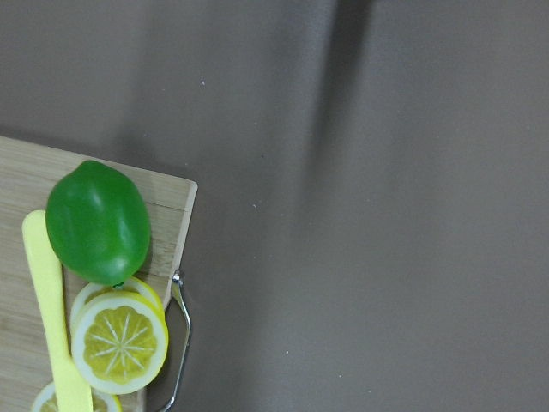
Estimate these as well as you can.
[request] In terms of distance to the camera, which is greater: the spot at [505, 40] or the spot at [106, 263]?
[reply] The spot at [505, 40]
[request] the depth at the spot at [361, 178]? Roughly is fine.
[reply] 26 cm
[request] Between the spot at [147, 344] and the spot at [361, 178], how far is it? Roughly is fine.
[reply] 17 cm
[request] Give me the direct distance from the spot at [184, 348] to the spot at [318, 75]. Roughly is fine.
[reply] 20 cm
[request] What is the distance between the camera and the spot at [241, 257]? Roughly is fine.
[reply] 26 cm
